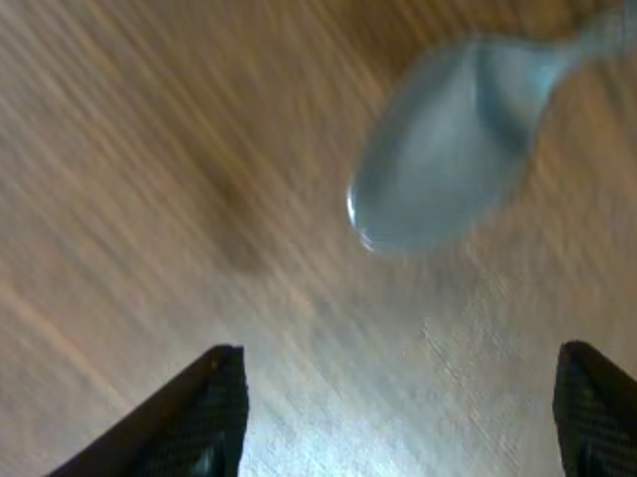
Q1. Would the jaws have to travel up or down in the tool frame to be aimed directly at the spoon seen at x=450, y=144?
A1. Up

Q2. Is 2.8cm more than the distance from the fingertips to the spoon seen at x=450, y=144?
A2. Nope

